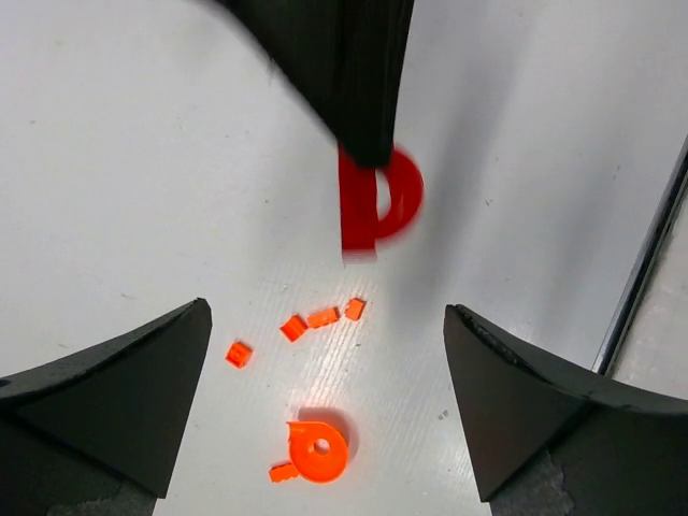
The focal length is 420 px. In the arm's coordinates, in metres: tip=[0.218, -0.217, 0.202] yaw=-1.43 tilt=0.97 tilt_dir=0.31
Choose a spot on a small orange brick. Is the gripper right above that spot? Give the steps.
Small orange brick: pixel (240, 354)
Spot straight below the gripper: (394, 299)
Offset right in the picture ≈ -0.129 m
Offset up in the picture ≈ -0.048 m
Picture right, in the arm's axes = (cos(yaw), sin(yaw)) = (cos(-1.43), sin(-1.43)) = (0.140, -0.990)
Picture up, in the arm's axes = (-sin(yaw), cos(yaw)) = (0.990, 0.140)
Move = offset right × picture right + offset up × picture up = -0.129 × (0.140, -0.990) + (-0.048) × (0.990, 0.140) = (-0.066, 0.121) m
Target = tip + move = (0.218, -0.217) + (-0.066, 0.121) = (0.152, -0.096) m
Length of the move = √((-0.066)² + 0.121²) = 0.138 m
Lined up (within 0.02 m)? 0.138 ≥ 0.02, so no
